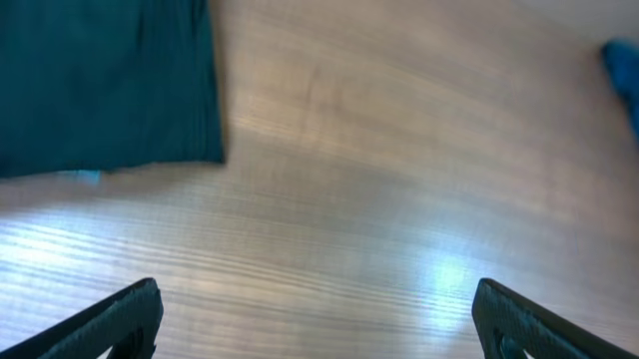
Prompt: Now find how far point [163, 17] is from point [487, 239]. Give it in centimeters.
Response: Roughly 39.9 cm.

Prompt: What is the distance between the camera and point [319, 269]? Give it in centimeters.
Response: It's 29.7 cm away.

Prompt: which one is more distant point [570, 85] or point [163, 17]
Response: Point [570, 85] sits farther back.

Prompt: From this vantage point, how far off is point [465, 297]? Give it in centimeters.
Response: 35.0 cm.

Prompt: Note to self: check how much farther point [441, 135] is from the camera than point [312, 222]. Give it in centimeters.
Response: 9.7 cm behind.

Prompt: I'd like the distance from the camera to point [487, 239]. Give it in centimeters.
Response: That's 38.5 cm.

